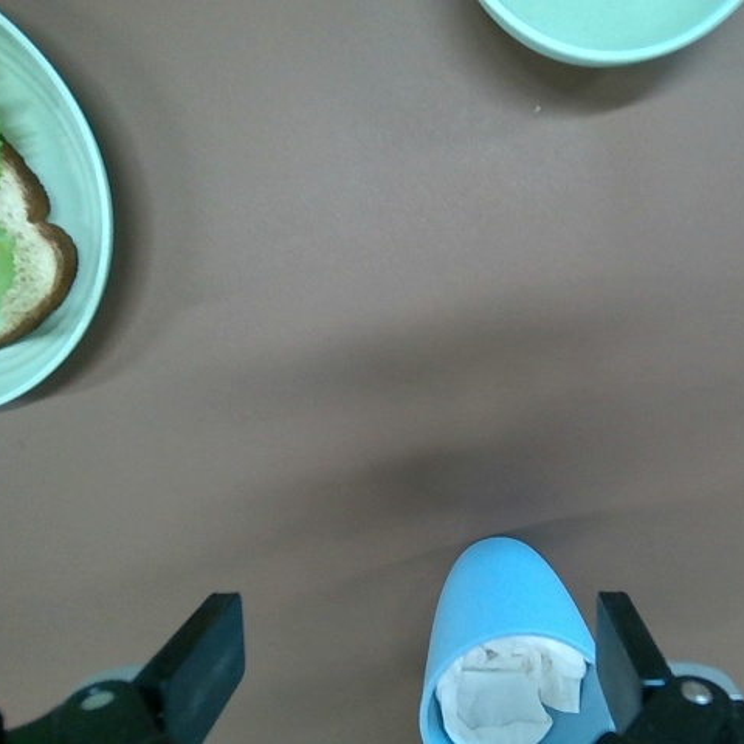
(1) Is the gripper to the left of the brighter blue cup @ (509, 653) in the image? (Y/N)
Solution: Y
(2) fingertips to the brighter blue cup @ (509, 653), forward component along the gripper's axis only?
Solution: around 3.8 in
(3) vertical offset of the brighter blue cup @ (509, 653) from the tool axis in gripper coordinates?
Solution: 2.7 in down
